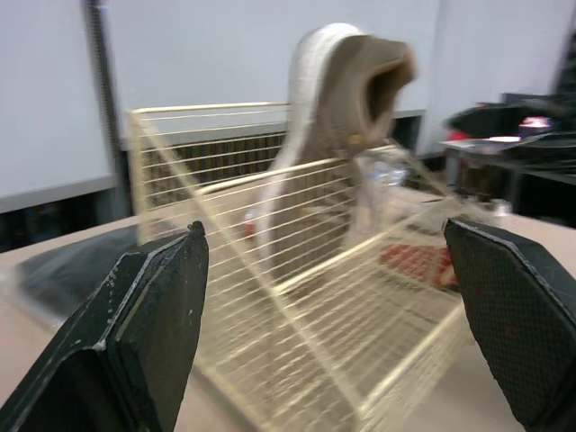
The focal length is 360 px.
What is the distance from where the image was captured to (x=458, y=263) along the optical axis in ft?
0.312

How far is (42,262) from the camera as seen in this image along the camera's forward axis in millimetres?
440

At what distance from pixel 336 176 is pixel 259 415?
0.625ft

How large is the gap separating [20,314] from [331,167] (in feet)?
1.126

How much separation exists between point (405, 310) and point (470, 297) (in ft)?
1.090

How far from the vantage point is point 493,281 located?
0.077 meters

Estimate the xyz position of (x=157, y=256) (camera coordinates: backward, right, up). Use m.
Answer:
(-0.071, -0.028, -0.009)

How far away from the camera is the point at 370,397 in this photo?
0.172 m

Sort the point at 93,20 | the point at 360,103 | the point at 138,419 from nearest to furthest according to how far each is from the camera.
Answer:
1. the point at 138,419
2. the point at 360,103
3. the point at 93,20

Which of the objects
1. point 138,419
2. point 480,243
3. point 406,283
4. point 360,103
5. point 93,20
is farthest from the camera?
point 93,20

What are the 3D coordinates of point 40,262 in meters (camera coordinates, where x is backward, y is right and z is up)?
(-0.440, -0.321, -0.064)

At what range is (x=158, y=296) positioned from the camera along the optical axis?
0.065 m

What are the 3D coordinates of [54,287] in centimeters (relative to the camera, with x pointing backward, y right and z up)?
(-39.1, -26.9, -8.5)

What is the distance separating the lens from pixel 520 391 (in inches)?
2.73

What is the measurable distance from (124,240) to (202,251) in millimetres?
429

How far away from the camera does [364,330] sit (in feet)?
1.184

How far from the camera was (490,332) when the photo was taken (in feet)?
0.257

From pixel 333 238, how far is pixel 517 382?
9.78 inches

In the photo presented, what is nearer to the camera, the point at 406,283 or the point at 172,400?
the point at 172,400

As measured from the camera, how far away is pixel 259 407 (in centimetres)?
25.9

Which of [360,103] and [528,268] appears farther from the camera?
[360,103]

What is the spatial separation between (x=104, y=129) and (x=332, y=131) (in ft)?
1.975
